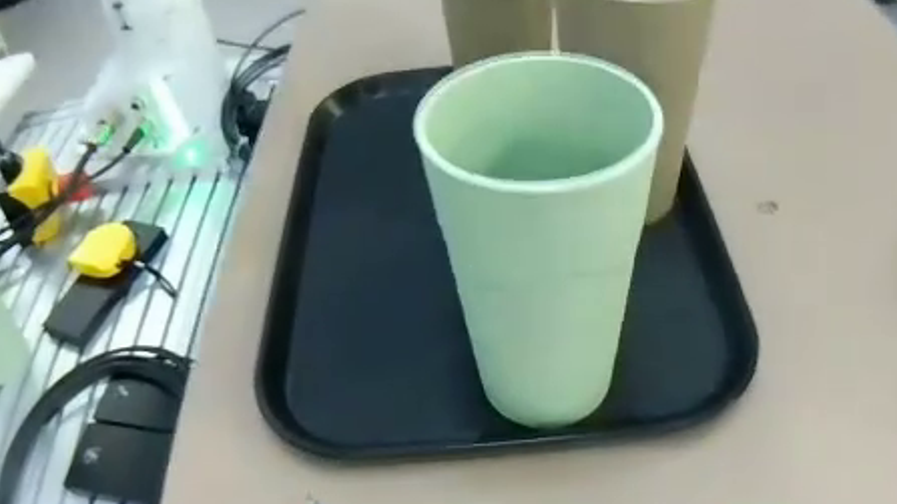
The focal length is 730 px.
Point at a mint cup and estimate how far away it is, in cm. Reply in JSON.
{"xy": [538, 143], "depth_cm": 30.2}
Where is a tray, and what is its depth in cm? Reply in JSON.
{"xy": [366, 364], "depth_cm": 38.2}
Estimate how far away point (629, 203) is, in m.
0.243
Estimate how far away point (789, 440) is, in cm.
34.1
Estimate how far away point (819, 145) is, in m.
0.492
